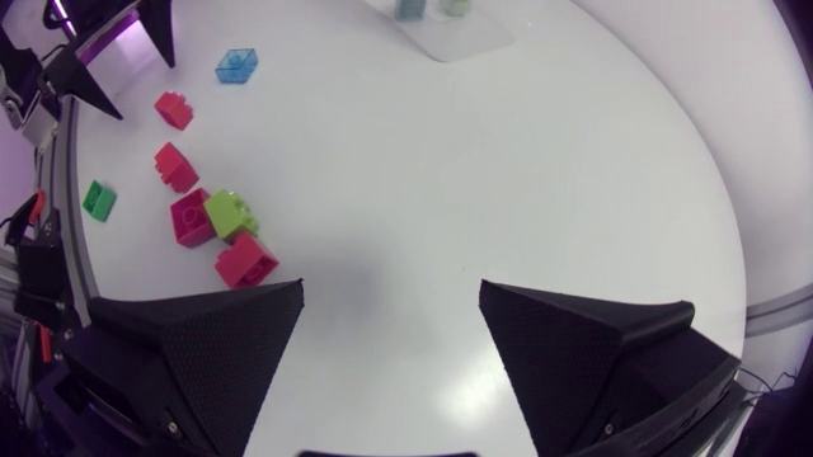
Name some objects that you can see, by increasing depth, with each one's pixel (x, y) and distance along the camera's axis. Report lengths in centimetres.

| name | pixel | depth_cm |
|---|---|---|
| red toy brick | [245, 263] | 15.5 |
| lime green toy brick | [229, 215] | 16.3 |
| red toy brick | [192, 226] | 17.0 |
| red toy brick | [175, 172] | 17.3 |
| red toy brick | [173, 107] | 19.3 |
| translucent blue toy brick | [236, 66] | 22.6 |
| clear plastic tray | [443, 37] | 28.1 |

